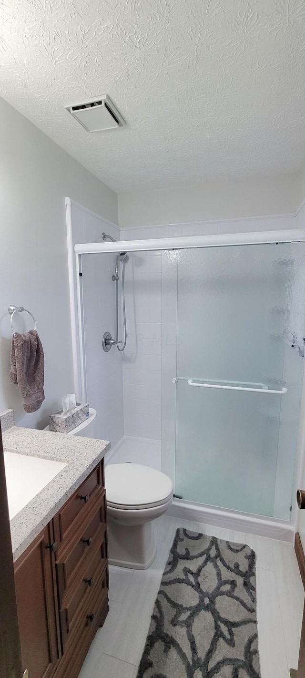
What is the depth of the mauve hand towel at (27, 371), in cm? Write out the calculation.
Edges: (27, 331), (27, 413)
True span ≈ 38.0 cm
Span in the image = 413 - 331 = 82 px
Focal length ≈ 290 px
Distance from the camera = focal length · true span / span in the image = 290 · 38.0 / 82 = 134.4 cm
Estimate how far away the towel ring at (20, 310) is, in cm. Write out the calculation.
Edges: (13, 305), (13, 335)
True span ≈ 14.0 cm
Span in the image = 335 - 305 = 30 px
Distance from the camera = focal length · true span / span in the image = 290 · 14.0 / 30 = 135.3 cm
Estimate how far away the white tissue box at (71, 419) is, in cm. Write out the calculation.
Edges: (49, 428), (89, 410)
True span ≈ 23.5 cm
Span in the image = √((89 - 49)² + (428 - 410)²) = 44 px
Distance from the camera = focal length · true span / span in the image = 290 · 23.5 / 44 = 154.9 cm
